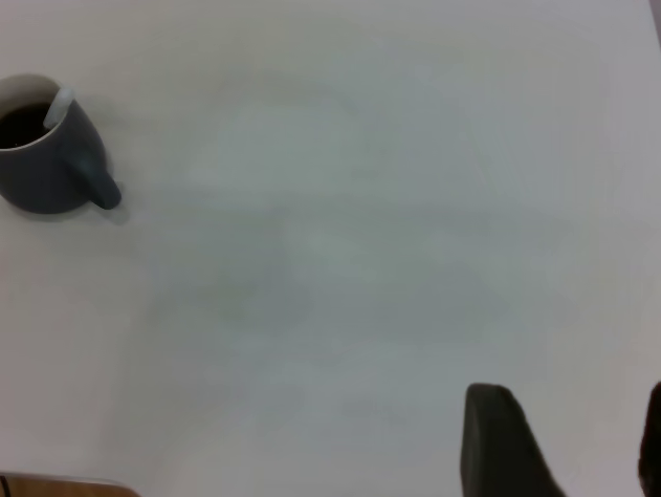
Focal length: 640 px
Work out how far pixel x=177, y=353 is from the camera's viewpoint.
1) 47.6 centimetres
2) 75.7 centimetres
1

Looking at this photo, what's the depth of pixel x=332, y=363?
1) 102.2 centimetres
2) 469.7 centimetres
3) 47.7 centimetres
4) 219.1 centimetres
3

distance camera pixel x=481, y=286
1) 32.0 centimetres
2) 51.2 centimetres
2

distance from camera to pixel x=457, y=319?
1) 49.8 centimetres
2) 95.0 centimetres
1

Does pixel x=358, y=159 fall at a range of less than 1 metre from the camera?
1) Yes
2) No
1

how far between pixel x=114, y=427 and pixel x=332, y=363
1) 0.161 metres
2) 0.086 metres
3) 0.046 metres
1

